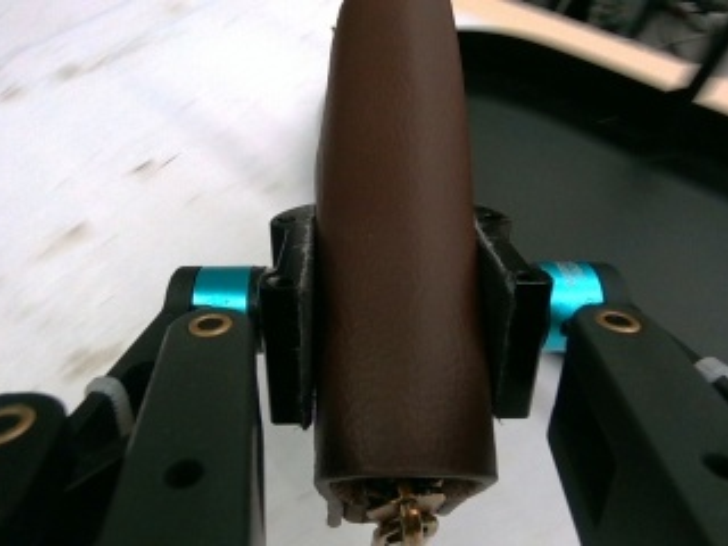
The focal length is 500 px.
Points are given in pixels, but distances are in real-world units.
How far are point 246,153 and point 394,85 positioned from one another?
0.179 metres

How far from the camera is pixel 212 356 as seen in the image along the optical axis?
2.65 inches

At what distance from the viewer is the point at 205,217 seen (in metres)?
0.245

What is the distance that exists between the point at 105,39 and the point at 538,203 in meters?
0.317

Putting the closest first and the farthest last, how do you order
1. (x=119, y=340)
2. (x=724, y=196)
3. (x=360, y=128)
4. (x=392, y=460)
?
(x=392, y=460), (x=360, y=128), (x=119, y=340), (x=724, y=196)

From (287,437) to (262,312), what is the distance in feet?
0.375

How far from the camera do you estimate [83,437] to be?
0.206 ft

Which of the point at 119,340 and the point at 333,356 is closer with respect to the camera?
the point at 333,356

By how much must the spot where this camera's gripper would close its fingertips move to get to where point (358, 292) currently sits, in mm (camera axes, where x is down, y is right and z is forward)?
(-3, -6, -20)

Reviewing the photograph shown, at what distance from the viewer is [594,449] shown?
7.0 cm

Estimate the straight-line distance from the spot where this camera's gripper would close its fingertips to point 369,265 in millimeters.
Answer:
20

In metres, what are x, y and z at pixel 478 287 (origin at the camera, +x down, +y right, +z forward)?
(0.003, 0.022, 0.098)

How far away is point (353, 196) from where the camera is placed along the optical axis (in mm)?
101

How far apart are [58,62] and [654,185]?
37.9 cm

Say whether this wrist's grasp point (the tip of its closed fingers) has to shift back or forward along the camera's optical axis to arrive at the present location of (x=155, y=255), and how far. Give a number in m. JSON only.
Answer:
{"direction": "forward", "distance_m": 0.118}

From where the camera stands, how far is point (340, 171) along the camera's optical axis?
0.105m

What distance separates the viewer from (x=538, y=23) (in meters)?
0.379

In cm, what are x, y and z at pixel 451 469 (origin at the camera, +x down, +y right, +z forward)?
(3.2, 1.4, 8.1)

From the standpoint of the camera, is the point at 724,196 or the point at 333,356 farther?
the point at 724,196

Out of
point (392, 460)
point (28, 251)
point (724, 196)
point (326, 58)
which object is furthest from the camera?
point (326, 58)

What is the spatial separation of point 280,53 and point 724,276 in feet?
0.932

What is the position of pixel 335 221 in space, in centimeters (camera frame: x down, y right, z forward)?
(-1.1, -0.6, 10.2)

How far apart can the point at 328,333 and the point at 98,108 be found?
0.282 meters

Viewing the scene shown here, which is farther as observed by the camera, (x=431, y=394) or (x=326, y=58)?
(x=326, y=58)

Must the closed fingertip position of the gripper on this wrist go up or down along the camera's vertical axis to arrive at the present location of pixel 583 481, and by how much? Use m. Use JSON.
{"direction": "down", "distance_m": 0.024}

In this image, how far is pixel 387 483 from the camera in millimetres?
86

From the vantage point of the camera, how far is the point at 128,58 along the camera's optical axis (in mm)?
330
